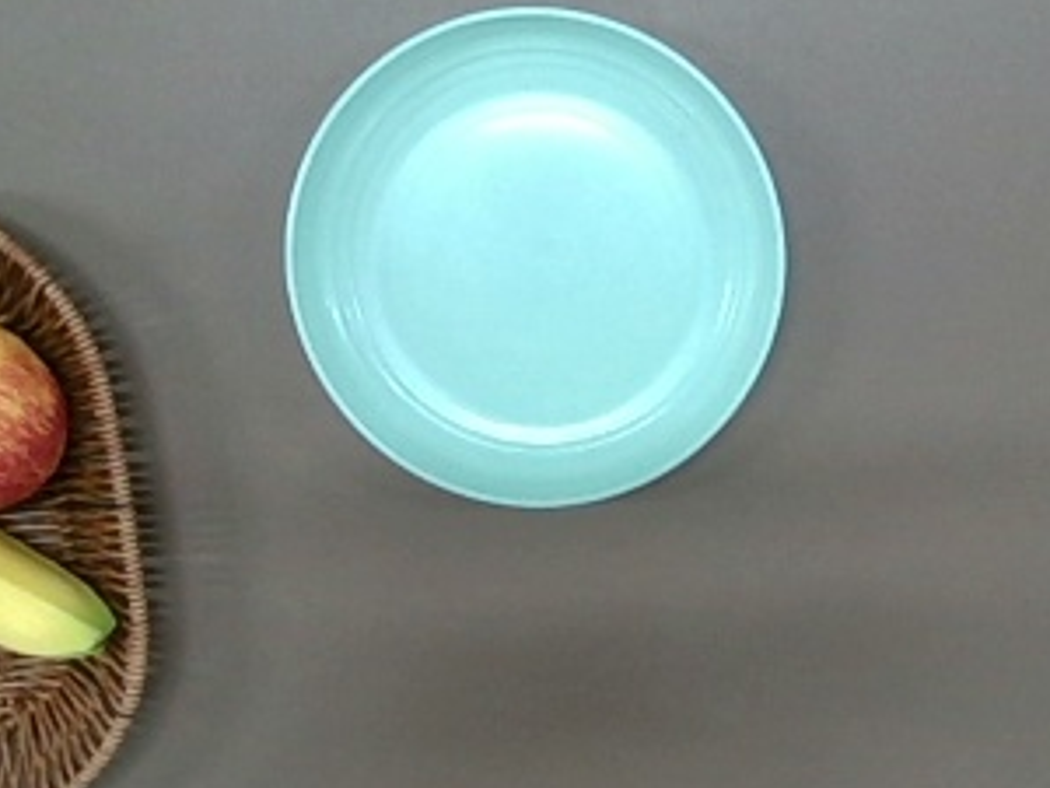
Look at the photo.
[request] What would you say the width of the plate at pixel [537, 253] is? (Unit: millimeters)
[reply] 197
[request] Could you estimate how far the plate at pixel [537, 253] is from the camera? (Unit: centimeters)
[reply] 55.6
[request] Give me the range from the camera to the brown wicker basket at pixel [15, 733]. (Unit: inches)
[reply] 23.1
